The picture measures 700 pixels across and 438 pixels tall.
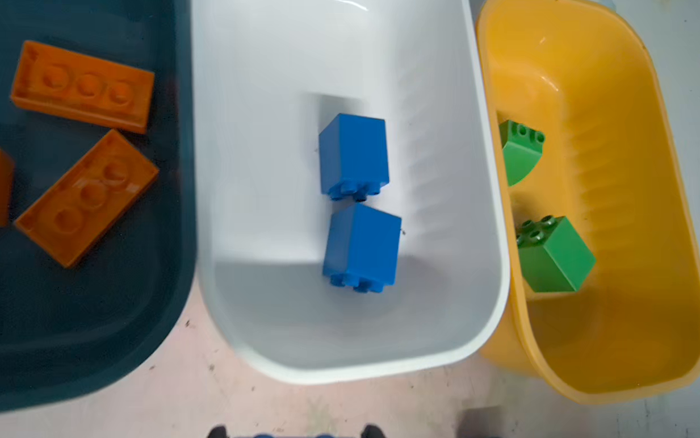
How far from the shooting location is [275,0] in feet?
0.82

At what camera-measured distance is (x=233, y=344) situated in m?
0.15

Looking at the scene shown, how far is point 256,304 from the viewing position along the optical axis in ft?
0.71

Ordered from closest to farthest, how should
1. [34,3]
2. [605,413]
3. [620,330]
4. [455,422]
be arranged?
[34,3] → [455,422] → [620,330] → [605,413]

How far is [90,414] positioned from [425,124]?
0.25m

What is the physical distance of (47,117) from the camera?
0.18 metres

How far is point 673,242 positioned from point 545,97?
13.6cm

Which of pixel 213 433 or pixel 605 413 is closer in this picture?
pixel 213 433

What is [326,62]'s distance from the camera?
26.4 cm

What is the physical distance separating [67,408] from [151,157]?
12.6 cm

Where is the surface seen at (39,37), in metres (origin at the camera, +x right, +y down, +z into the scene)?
(-0.171, -0.093, 0.186)

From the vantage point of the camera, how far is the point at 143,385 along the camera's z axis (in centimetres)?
18.6

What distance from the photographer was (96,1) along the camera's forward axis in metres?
0.20

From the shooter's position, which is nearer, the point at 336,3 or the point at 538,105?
the point at 336,3

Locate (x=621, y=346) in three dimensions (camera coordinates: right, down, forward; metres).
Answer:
(0.180, 0.081, 0.290)

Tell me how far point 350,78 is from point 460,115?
3.16 inches

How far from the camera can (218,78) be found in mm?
226

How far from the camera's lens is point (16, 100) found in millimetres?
167

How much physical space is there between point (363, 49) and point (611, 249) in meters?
0.24

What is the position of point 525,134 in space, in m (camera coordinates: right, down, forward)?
(0.122, -0.056, 0.295)

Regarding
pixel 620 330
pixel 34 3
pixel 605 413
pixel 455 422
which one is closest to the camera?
pixel 34 3
